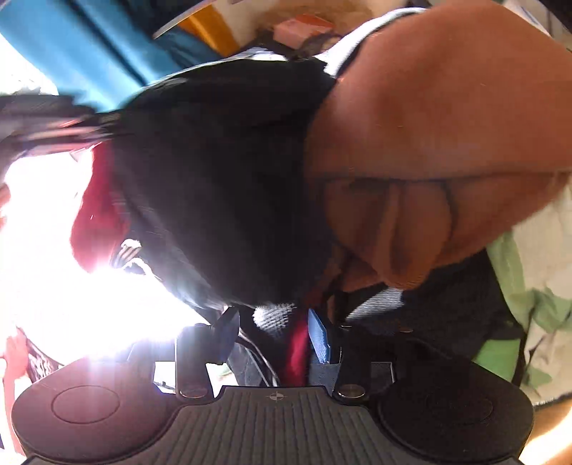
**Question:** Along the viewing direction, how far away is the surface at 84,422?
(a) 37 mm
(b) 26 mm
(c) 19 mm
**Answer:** a

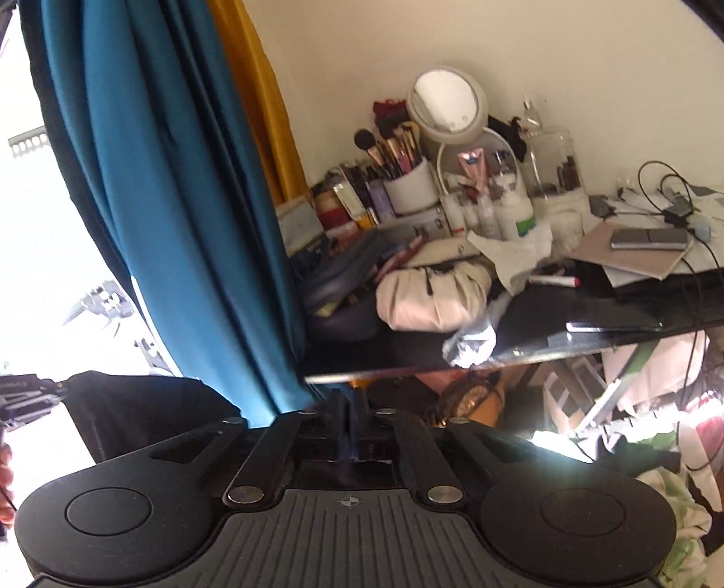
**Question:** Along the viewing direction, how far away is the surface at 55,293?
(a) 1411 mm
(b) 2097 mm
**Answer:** a

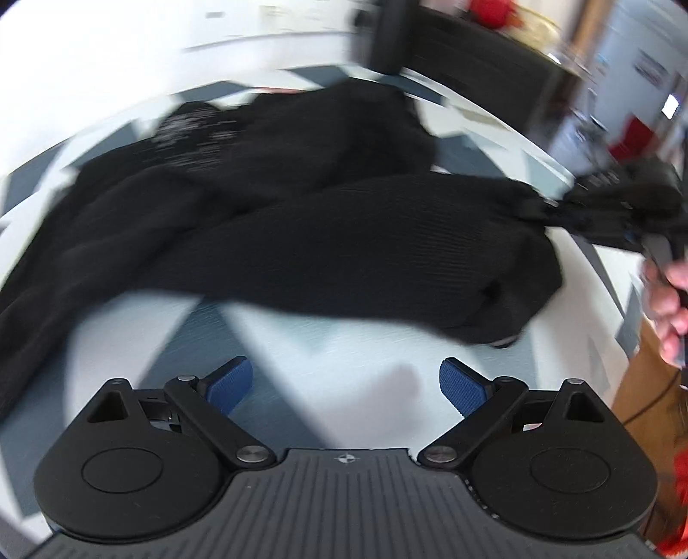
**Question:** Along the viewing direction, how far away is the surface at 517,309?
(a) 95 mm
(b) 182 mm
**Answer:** b

